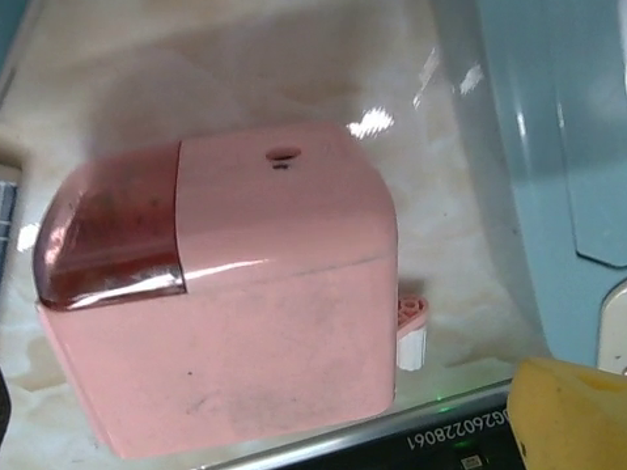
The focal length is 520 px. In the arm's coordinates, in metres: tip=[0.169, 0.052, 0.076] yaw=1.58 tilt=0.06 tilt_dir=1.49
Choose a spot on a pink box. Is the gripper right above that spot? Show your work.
Pink box: at (229, 275)
Spot straight below the gripper: (254, 327)
Offset right in the image ≈ -0.004 m
Offset up in the image ≈ 0.014 m
Image right, in the arm's axes = (cos(yaw), sin(yaw)) = (cos(1.58), sin(1.58)) = (-0.009, 1.000)
Image up, in the arm's axes = (-sin(yaw), cos(yaw)) = (-1.000, -0.009)
Move = offset right * image right + offset up * image up = -0.004 * (-0.009, 1.000) + 0.014 * (-1.000, -0.009) = (-0.014, -0.004) m
New position = tip + move = (0.169, 0.052) + (-0.014, -0.004) = (0.155, 0.048) m
Distance to move = sqrt((-0.014)^2 + (-0.004)^2) = 0.015 m
Lined up (within 0.02 m)? 0.015 < 0.02, so yes
